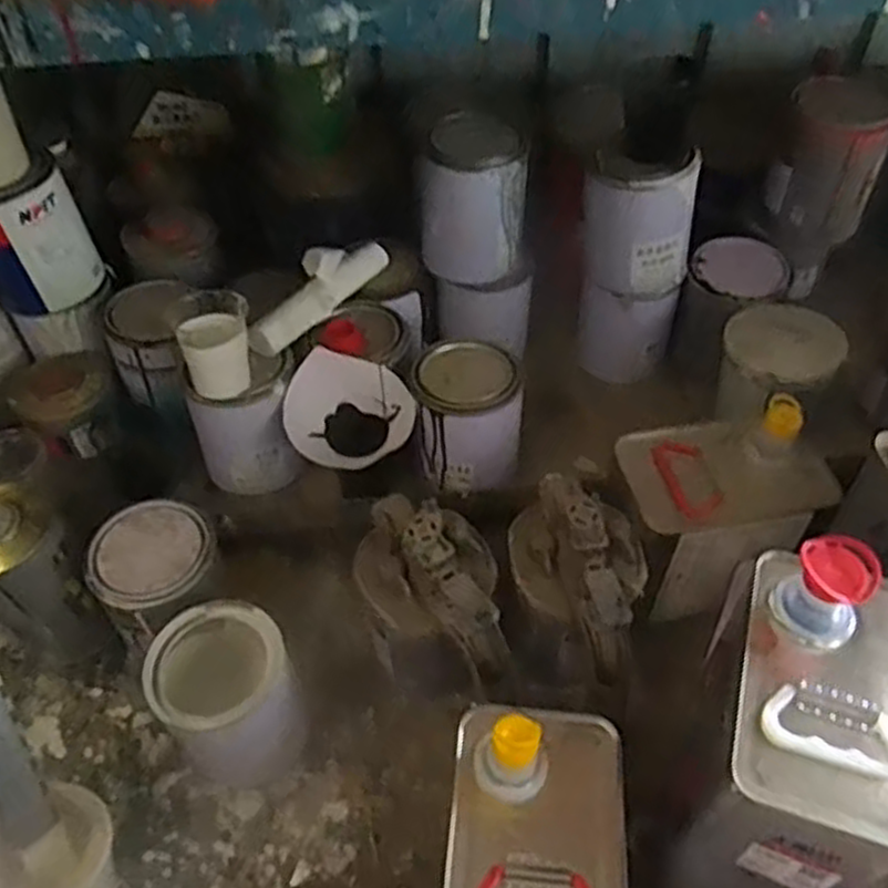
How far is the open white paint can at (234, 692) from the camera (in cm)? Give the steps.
Endpoints: (225, 598), (225, 785)
Actual span ~ 15.4 cm
Span in the image = 785 - 598 = 187 px
Focal length ~ 830 px
Distance = focal length * actual span / span in the image = 830 * 15.4 / 187 = 68.4 cm
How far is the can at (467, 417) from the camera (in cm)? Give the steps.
Endpoints: (466, 340), (466, 494)
Actual span ~ 15.0 cm
Span in the image = 494 - 340 = 154 px
Distance = focal length * actual span / span in the image = 830 * 15.0 / 154 = 80.8 cm
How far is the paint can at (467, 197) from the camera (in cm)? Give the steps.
Endpoints: (477, 111), (465, 284)
Actual span ~ 17.8 cm
Span in the image = sqrt((477 - 465)**2 + (284 - 111)**2) = 173 px
Distance = focal length * actual span / span in the image = 830 * 17.8 / 173 = 85.4 cm
